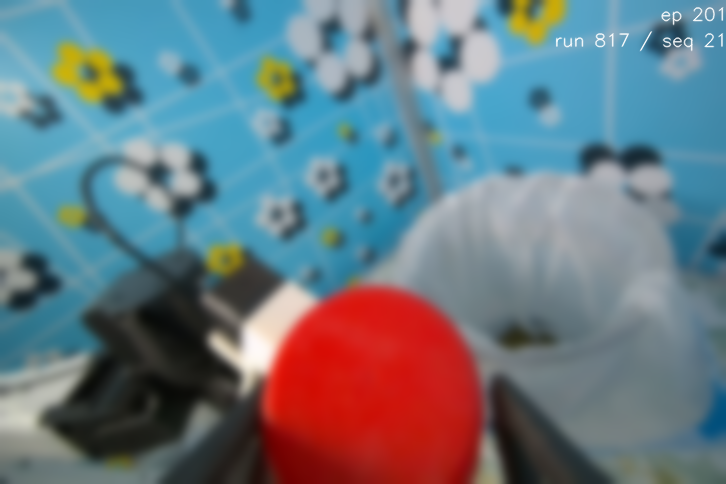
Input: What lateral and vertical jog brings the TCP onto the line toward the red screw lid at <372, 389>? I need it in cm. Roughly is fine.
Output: 0 cm to the left; 2 cm up
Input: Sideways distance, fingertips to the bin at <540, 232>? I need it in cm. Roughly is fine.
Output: 21 cm to the right
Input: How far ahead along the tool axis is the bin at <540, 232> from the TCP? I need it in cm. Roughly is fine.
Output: 26 cm
